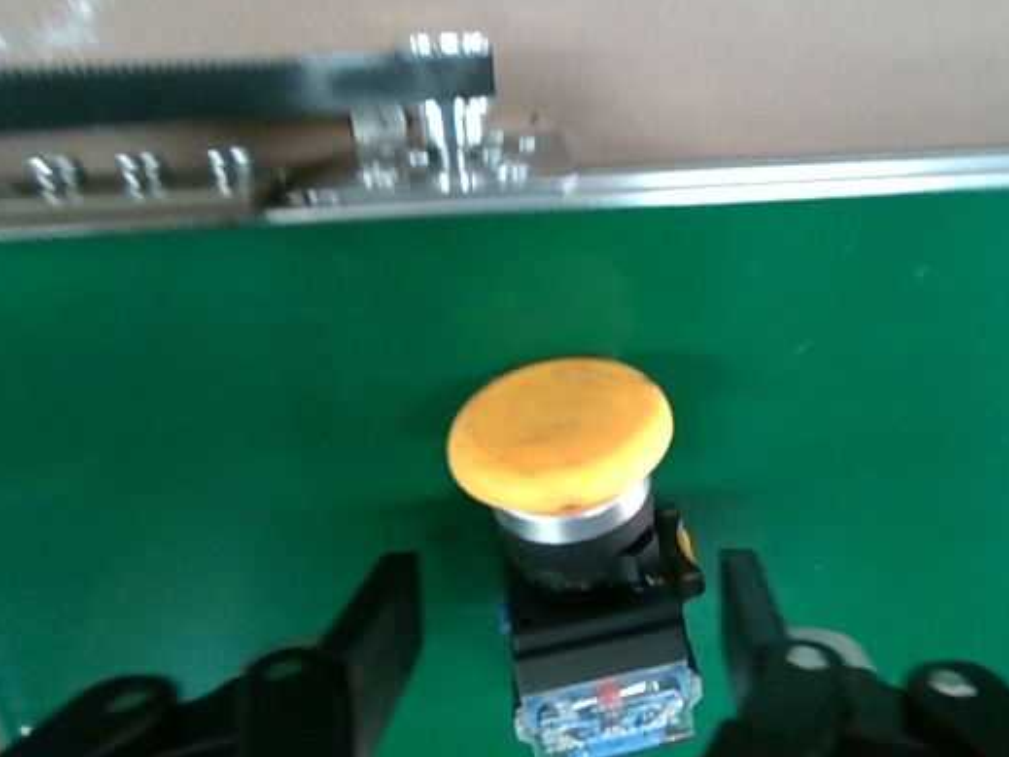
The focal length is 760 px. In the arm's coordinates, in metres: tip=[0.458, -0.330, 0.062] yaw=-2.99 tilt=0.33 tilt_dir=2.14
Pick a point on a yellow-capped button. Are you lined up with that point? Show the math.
Yellow-capped button: at (558, 436)
Spot straight below the gripper: (571, 585)
Error right in the image ≈ -0.001 m
Error up in the image ≈ 0.046 m
Image right, in the arm's axes = (cos(yaw), sin(yaw)) = (cos(-2.99), sin(-2.99)) = (-0.989, -0.151)
Image up, in the arm's axes = (-sin(yaw), cos(yaw)) = (0.151, -0.989)
Move = error right × image right + error up × image up = -0.001 × (-0.989, -0.151) + 0.046 × (0.151, -0.989) = (0.008, -0.045) m
Target = tip + move = (0.458, -0.330) + (0.008, -0.045) = (0.466, -0.375) m
Distance to move = √(0.008² + (-0.045)²) = 0.046 m
Lined up (within 0.02 m)? 0.046 ≥ 0.02, so no
